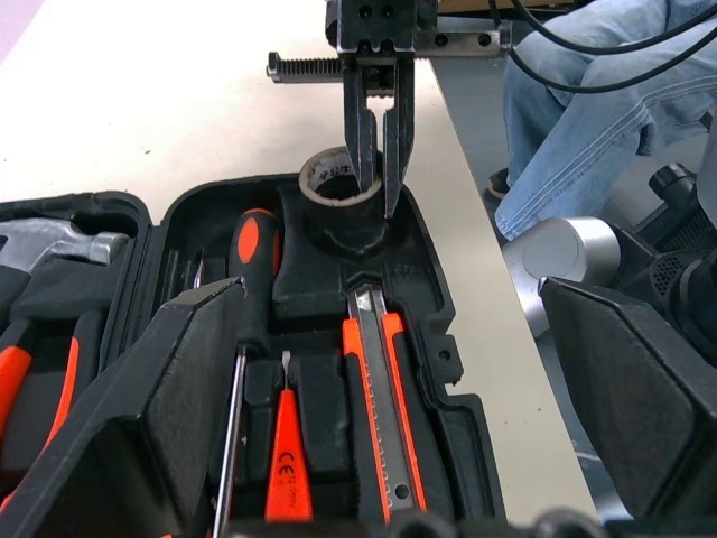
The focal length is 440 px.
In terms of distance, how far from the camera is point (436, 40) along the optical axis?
21.2 cm

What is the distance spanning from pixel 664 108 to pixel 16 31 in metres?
0.882

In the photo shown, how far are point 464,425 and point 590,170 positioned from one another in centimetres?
71.8

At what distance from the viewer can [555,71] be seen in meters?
0.761

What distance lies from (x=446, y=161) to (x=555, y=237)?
14.8 centimetres

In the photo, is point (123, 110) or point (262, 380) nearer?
point (262, 380)

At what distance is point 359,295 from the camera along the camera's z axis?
0.219 m

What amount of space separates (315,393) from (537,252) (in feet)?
0.978

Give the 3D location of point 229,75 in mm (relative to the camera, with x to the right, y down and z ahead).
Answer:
(-113, -171, 379)

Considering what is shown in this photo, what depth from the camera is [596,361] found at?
8.1 cm

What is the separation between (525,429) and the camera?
7.74 inches

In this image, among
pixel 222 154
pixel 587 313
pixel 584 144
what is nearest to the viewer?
pixel 587 313

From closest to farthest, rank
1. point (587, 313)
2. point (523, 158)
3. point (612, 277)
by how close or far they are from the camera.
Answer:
point (587, 313) → point (612, 277) → point (523, 158)

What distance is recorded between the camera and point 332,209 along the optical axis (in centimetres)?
21.9

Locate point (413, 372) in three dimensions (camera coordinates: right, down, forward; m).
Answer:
(0.023, 0.043, 0.191)

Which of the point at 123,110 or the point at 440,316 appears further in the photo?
the point at 123,110

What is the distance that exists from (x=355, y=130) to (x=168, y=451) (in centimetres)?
18.3

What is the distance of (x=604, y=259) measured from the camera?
360 millimetres

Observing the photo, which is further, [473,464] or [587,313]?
[473,464]

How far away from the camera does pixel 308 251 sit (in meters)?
0.228

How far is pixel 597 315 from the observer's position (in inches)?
3.16

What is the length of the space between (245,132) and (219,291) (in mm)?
270

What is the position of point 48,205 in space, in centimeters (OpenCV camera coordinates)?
(-17.8, -3.8, 24.9)
